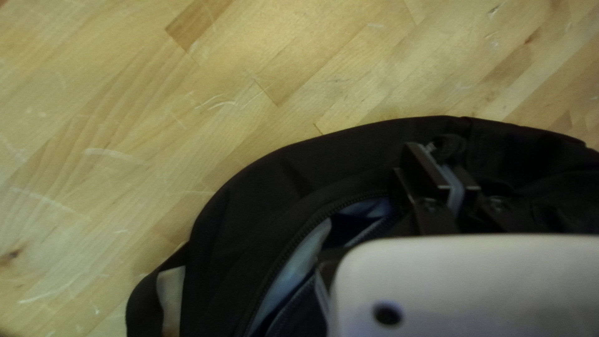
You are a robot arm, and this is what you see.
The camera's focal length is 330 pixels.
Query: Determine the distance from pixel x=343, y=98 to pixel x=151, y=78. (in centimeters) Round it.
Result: distance from pixel x=343, y=98 to pixel x=151, y=78 is roughly 13 cm
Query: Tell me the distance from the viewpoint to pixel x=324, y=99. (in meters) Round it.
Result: In this image, the depth of pixel x=324, y=99 is roughly 0.24 m.
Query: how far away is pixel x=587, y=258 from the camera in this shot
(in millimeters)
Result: In camera coordinates, pixel x=587, y=258 has a depth of 79 mm.
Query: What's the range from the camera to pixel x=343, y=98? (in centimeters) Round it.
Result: In this image, the depth of pixel x=343, y=98 is roughly 25 cm.
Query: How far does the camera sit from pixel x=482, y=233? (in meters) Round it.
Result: The distance between the lens and pixel x=482, y=233 is 0.12 m.
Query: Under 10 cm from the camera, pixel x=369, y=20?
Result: No.
